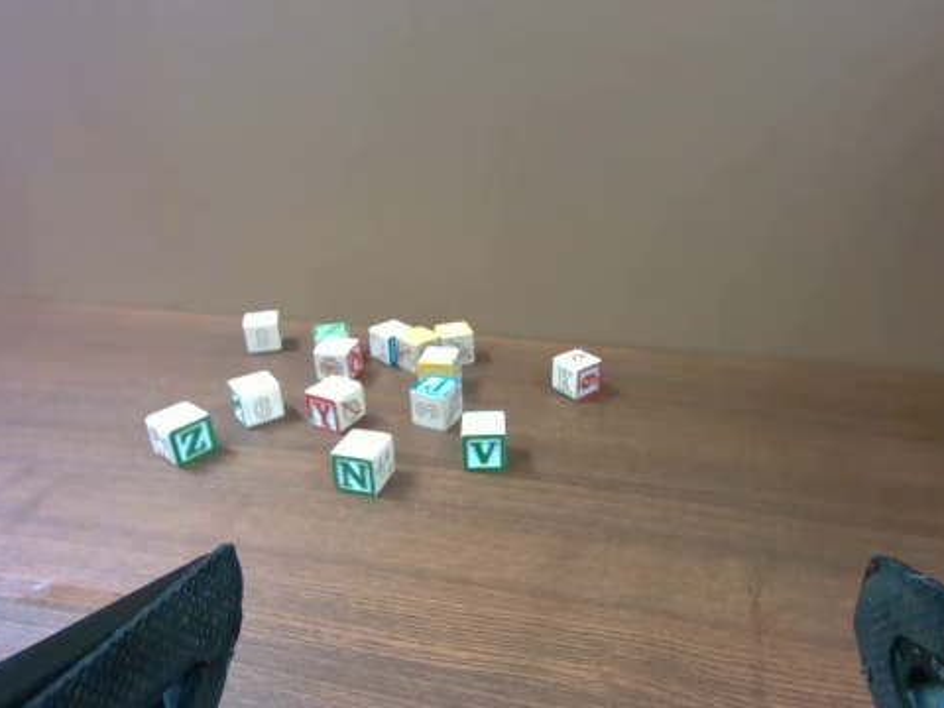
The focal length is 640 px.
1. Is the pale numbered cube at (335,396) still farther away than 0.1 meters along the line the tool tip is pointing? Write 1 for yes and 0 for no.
1
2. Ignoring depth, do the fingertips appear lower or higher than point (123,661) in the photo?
Higher.
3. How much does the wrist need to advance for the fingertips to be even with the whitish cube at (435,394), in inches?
13.9 inches.
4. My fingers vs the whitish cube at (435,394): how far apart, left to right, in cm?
8.9 centimeters to the left.
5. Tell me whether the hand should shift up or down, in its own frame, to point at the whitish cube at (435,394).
Down.
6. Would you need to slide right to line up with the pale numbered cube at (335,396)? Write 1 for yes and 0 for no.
0
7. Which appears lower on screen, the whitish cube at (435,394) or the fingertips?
The fingertips.
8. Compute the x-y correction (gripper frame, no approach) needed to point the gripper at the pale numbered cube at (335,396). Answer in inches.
6.4 inches to the left, 6.1 inches down.
